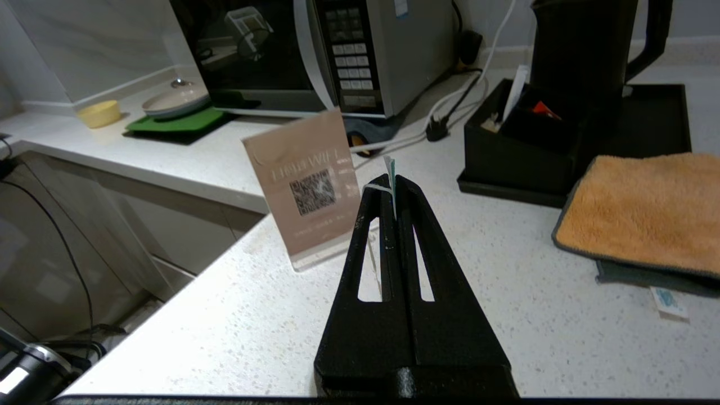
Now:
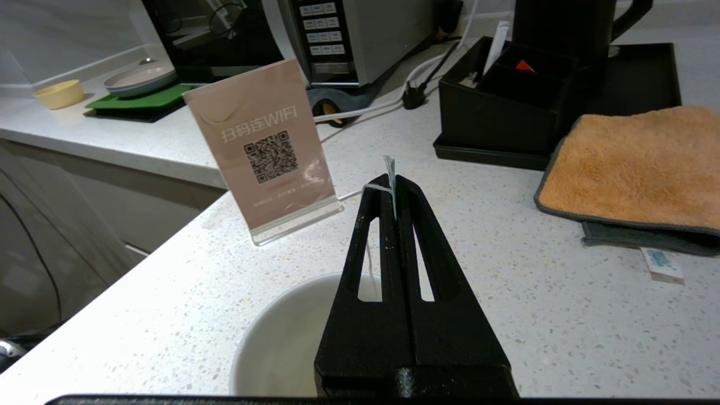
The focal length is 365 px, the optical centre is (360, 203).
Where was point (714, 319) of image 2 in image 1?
[716, 357]
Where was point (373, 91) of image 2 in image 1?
[398, 122]
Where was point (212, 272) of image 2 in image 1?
[257, 295]
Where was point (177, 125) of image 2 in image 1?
[212, 149]
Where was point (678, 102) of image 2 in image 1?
[688, 147]
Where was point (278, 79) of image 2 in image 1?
[323, 126]
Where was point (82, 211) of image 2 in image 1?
[114, 223]
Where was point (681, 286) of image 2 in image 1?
[687, 325]
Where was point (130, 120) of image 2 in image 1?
[166, 142]
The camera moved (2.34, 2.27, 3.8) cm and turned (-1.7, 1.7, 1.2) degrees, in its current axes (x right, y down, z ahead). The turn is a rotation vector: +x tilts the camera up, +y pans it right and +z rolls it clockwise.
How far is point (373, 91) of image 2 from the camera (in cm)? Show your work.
Match in image 1: (398, 122)
Lens distortion: small
With the camera's turn undone = (398, 122) rotated by (1.7, -1.7, -1.2) degrees = (385, 110)
Shift in y = 110 − 91 = 19 px
Pixels from centre = 110 − 203 = -93 px
Depth = (focal length × move down − pixels from centre × move ahead) / shift = (365 × 2.27 − (-93) × 3.8) / 19 = (828.55 − (-353.4)) / 19 = 1181.95 / 19 = 62.2 cm
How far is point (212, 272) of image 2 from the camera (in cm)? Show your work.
Match in image 1: (257, 295)
Lens distortion: small
With the camera's turn undone = (257, 295) rotated by (1.7, -1.7, -1.2) degrees = (248, 287)
Shift in x = 248 − 212 = 36 px
Pixels from centre = 248 − 360 = -112 px
Depth = (focal length × move right − pixels from centre × move ahead) / shift = (365 × 2.34 − (-112) × 3.8) / 36 = (854.1 − (-425.6)) / 36 = 1279.7 / 36 = 35.5 cm
